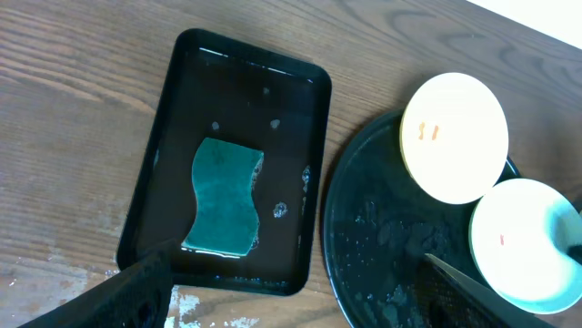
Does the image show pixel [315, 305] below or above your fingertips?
Below
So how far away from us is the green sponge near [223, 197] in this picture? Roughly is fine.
About 319 mm
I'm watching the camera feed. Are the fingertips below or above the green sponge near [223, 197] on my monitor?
Below
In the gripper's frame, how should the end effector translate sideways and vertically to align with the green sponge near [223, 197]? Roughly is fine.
Left: 77 mm, then down: 100 mm
